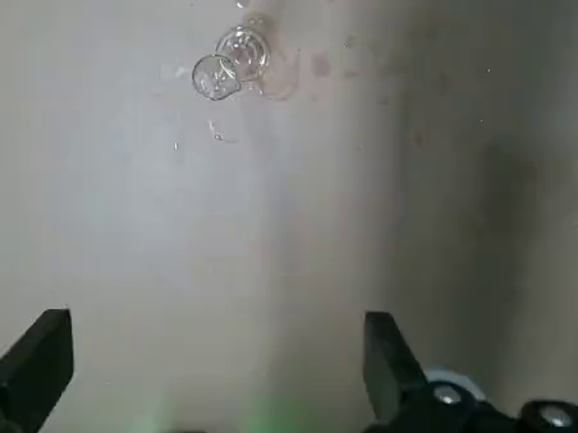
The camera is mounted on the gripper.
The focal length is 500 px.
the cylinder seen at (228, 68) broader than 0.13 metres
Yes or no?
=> no
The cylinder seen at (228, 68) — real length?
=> approx. 0.094 metres
